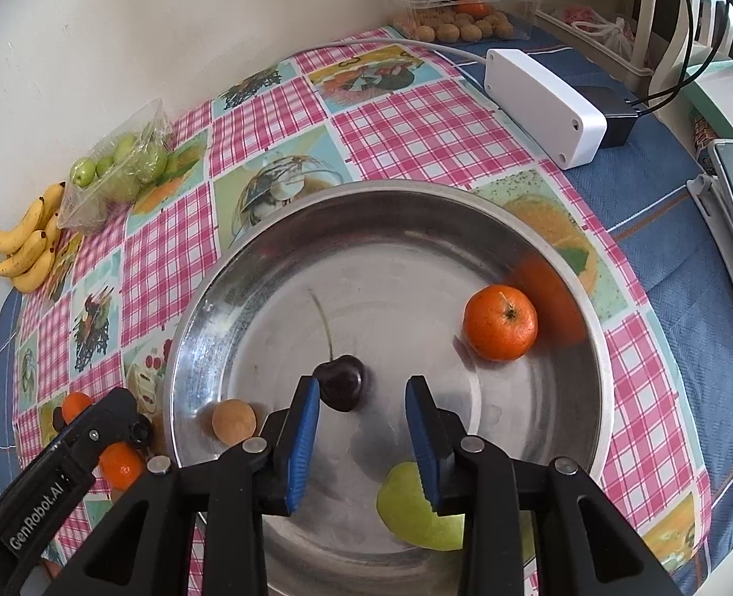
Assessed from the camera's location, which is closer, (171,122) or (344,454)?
(344,454)

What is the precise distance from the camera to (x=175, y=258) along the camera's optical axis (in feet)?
0.79

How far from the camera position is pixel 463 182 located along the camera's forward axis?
202 millimetres

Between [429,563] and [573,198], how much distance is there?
0.793 ft

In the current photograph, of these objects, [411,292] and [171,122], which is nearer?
[411,292]

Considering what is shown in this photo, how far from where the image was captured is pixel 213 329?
181 mm

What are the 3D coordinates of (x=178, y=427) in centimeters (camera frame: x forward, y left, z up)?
(15.2, 11.0, -7.6)

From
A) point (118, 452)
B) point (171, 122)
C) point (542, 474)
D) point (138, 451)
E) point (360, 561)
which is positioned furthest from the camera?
point (171, 122)

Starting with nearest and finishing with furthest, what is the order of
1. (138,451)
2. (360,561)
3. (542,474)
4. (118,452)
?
(542,474) < (360,561) < (118,452) < (138,451)

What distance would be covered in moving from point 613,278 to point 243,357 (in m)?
0.24

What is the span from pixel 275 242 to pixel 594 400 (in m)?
0.19

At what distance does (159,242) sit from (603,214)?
1.212 ft

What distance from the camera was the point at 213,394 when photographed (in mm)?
177

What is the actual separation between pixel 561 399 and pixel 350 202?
0.16 m

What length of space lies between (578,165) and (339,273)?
196mm

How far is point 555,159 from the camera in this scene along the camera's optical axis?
19.2cm

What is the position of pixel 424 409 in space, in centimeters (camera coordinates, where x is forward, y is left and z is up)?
(9.6, -1.9, -3.5)

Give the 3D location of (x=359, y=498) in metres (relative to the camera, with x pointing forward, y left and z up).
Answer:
(0.146, 0.003, -0.107)

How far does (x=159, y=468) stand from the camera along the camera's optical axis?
6.0 cm

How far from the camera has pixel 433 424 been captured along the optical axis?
3.45 inches

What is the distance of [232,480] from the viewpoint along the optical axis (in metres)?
0.06

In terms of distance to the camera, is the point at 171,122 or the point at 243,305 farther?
the point at 171,122

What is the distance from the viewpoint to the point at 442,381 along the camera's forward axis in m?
0.16
